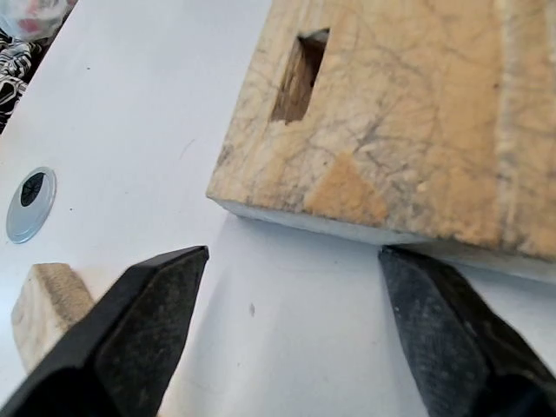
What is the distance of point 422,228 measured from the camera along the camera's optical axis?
66mm

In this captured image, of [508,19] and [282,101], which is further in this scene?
[282,101]

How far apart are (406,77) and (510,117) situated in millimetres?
29

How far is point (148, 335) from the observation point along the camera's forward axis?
0.06 meters

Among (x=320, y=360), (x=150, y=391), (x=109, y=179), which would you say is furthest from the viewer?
(x=109, y=179)

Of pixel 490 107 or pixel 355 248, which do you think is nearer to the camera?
pixel 490 107

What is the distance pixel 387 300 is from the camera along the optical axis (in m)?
0.09

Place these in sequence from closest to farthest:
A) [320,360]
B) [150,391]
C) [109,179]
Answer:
[150,391] < [320,360] < [109,179]

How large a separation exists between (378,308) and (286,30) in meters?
0.11

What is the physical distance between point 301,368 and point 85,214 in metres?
0.16

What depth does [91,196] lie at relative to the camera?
0.558 ft

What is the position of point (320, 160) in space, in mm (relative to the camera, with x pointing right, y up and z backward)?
(11, 21, -81)

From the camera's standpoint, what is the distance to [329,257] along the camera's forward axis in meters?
0.10

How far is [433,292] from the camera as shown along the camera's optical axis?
6.1 cm

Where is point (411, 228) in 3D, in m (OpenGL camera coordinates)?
(0.032, 0.000, -0.067)

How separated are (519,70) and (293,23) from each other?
77 millimetres

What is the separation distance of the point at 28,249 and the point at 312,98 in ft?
0.71

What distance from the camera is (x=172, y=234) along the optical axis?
0.439 ft

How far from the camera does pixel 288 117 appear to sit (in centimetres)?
10.0

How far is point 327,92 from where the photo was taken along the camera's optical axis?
0.09m

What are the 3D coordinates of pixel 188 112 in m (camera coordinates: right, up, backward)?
(-0.057, 0.068, -0.155)

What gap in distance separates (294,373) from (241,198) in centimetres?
6.5
